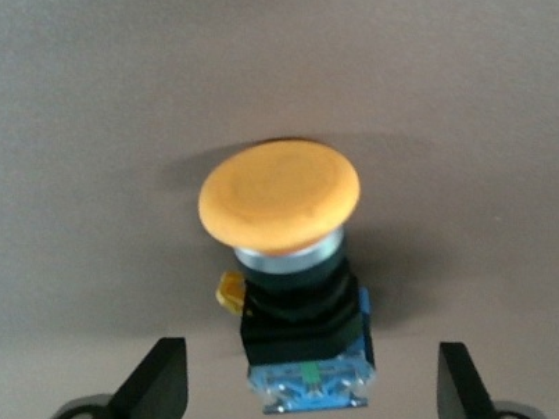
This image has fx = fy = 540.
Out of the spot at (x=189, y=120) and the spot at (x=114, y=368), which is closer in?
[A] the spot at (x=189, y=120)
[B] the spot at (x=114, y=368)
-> [A]
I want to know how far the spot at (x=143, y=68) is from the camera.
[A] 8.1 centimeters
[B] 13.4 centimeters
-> [B]
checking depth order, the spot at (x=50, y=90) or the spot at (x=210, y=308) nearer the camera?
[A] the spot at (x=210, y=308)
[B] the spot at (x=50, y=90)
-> [B]
